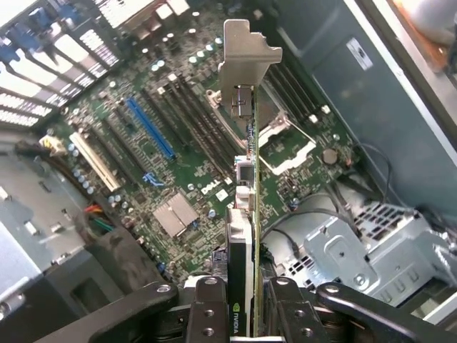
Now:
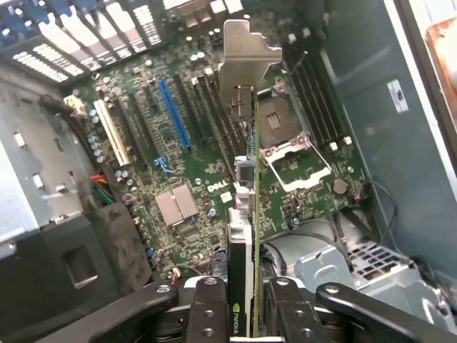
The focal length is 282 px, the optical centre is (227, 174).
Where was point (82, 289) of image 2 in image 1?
hidden
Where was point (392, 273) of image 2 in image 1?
[399, 228]
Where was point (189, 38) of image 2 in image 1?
[145, 50]
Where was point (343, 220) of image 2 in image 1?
[341, 188]
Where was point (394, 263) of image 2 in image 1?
[400, 217]
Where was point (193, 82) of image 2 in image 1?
[160, 92]
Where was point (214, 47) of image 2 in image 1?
[172, 52]
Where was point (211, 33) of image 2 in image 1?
[165, 39]
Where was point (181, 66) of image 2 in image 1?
[144, 79]
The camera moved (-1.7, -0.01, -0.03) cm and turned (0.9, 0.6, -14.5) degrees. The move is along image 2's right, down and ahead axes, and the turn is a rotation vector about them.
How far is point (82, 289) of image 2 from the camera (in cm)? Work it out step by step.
In image 1: hidden, so can't triangulate
Depth by eye ≈ 22.9 cm
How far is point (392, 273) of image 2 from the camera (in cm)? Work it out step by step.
In image 1: (399, 228)
Lens distortion: small
Corrected for the turn = (399, 228) rotated by (-0.9, -0.6, 14.5) degrees = (376, 273)
Disparity in x = 376 - 392 = -16 px
Pixels from centre = 376 - 227 = 149 px
Depth = (focal length × move right - pixels from centre × move ahead) / disparity = (282 × (-1.7) - 149 × (-0.03)) / (-16) = (-479.4 - (-4.47)) / (-16) = -474.93 / (-16) = 29.7 cm
